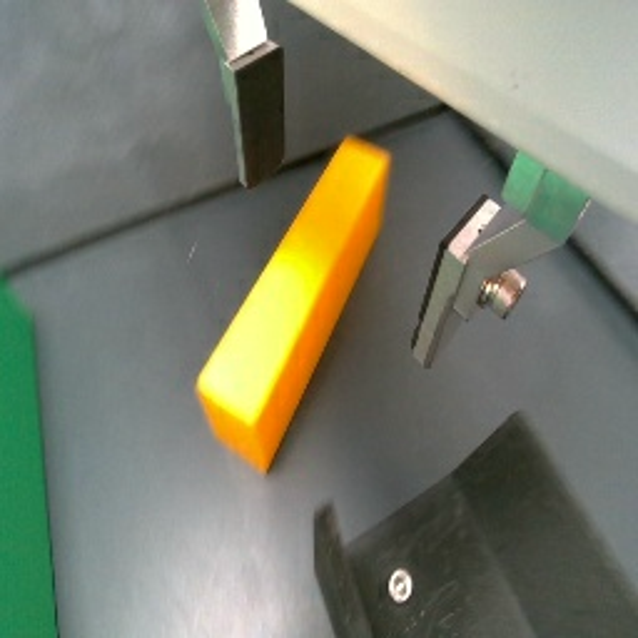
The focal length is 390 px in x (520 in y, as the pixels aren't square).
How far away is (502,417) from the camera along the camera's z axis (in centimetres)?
21.6

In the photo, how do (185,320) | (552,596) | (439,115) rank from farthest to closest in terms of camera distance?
(439,115)
(185,320)
(552,596)

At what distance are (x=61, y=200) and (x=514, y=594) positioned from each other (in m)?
0.315

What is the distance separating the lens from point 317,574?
17.2 centimetres

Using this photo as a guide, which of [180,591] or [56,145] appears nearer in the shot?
[180,591]

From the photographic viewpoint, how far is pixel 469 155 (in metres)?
0.315

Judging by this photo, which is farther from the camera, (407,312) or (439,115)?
(439,115)

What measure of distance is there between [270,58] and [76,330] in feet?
0.629

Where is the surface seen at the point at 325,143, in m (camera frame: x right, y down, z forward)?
(0.011, -0.106, 0.310)

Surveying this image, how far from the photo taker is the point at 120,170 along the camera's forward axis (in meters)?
0.270

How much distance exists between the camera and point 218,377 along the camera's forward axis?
0.561ft

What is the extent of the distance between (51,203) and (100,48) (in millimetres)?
84

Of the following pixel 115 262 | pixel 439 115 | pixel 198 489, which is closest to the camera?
pixel 198 489

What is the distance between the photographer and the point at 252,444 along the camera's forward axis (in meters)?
0.179

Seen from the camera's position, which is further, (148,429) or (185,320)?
(185,320)

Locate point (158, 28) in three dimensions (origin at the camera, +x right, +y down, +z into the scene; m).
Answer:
(-0.104, -0.150, 0.263)

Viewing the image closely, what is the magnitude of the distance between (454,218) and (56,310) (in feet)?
0.911

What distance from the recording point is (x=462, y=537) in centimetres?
18.2

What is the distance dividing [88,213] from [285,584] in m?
0.224

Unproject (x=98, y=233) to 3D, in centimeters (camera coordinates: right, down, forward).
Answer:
(-15.0, -4.7, 27.3)

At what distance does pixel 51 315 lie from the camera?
0.250 metres

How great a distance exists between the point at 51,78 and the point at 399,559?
0.299 metres

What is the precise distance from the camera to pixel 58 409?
22.0cm
